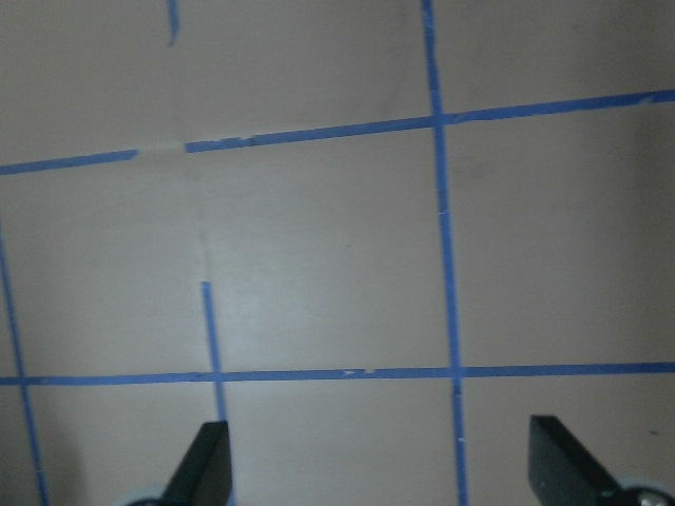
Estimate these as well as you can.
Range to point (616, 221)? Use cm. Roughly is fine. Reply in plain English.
Relative to the camera, point (616, 221) sits at a depth of 44 cm.
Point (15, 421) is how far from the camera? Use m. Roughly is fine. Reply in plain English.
Point (15, 421) appears at a camera distance of 0.57 m.
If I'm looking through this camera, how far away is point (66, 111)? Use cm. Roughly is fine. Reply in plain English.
Measured from the camera, point (66, 111) is 51 cm away.
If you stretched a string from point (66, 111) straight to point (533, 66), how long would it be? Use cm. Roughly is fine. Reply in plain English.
The segment joining point (66, 111) and point (533, 66) has a length of 46 cm.
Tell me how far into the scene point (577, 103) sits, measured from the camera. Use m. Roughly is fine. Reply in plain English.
The distance between the lens and point (577, 103) is 0.43 m.
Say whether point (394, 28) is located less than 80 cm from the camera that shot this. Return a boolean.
True
